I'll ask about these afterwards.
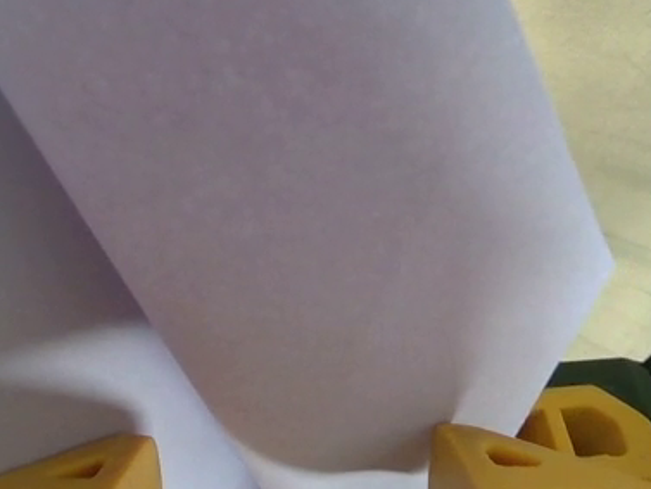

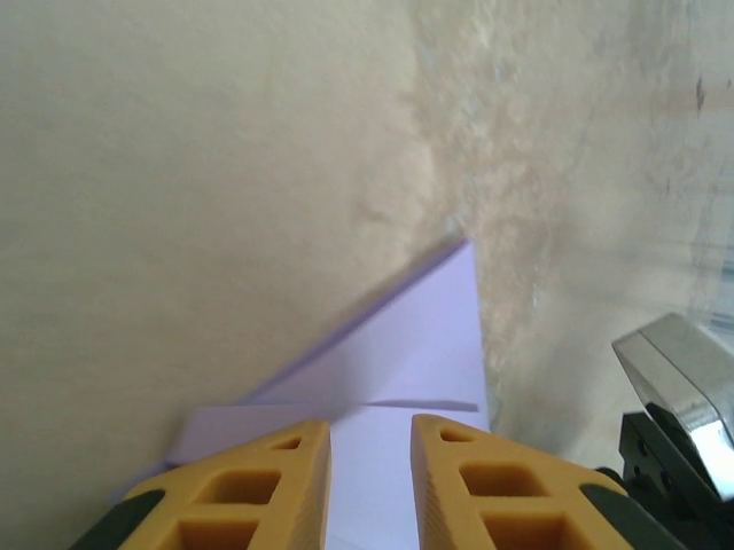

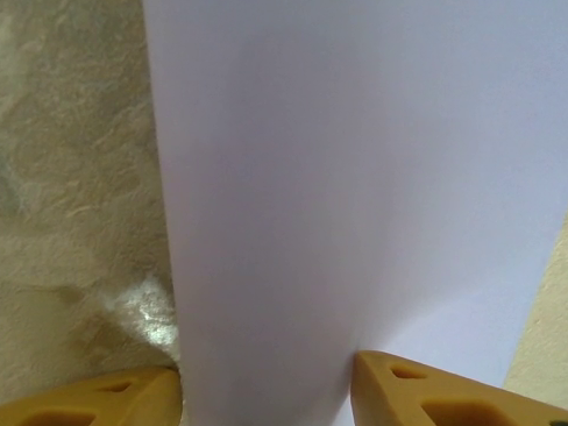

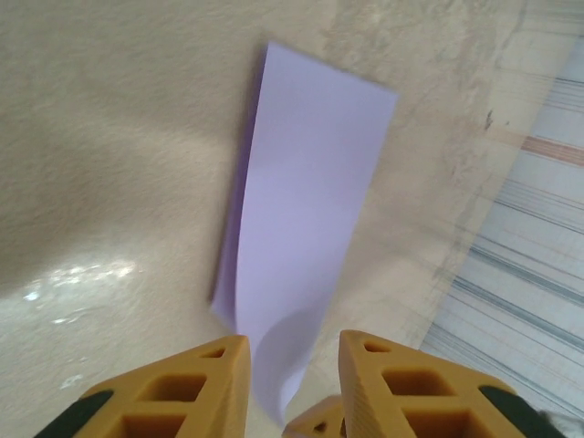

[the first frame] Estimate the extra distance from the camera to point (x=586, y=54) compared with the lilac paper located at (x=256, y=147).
My estimate is 9 cm.
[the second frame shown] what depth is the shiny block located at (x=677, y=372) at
I'd estimate 13 cm.
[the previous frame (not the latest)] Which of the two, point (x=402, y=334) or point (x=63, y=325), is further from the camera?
The more distant is point (x=402, y=334).
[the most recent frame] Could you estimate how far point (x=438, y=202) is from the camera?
It's 34 cm away.
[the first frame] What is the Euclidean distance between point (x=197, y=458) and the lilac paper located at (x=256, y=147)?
It's about 5 cm.
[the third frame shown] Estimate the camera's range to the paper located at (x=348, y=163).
Approximately 8 cm.
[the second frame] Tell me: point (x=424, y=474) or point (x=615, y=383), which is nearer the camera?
Closer: point (x=424, y=474)
